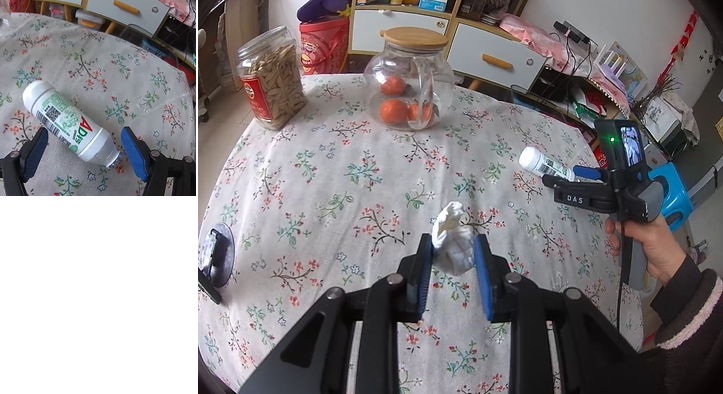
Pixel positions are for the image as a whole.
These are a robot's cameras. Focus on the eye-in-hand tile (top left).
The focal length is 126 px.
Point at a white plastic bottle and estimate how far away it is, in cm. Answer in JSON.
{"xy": [68, 120], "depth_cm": 10.5}
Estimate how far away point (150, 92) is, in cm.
18.0
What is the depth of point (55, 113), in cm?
10.5
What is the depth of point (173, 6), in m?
0.333
